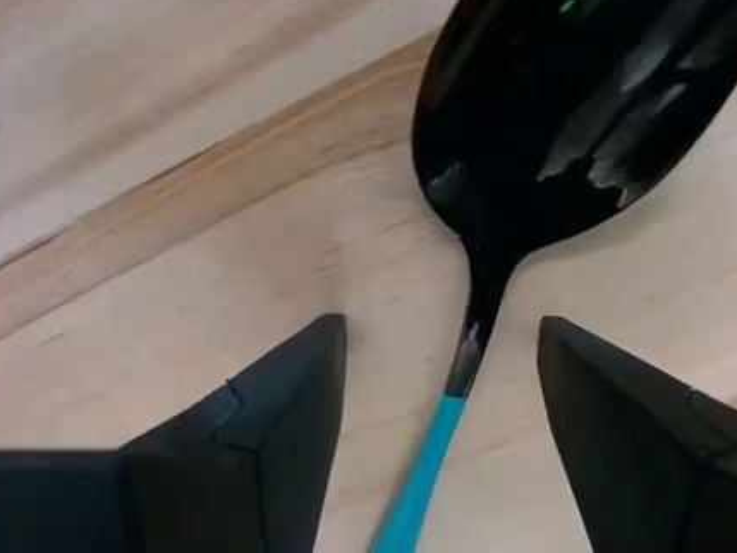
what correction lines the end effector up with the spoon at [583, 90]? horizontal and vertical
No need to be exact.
right: 1 in, then up: 2 in
